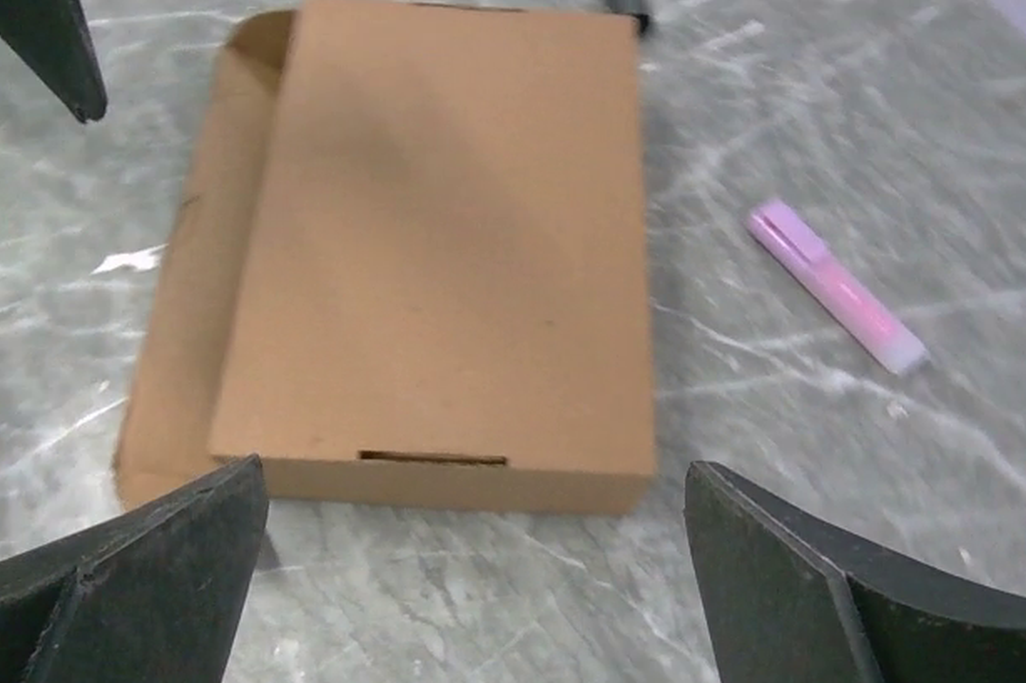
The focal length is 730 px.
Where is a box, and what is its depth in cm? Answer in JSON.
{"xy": [433, 348], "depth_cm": 31.0}
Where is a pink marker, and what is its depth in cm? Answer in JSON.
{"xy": [777, 226], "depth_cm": 39.6}
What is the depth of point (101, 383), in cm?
36.5
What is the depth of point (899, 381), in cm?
38.1
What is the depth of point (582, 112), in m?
0.364
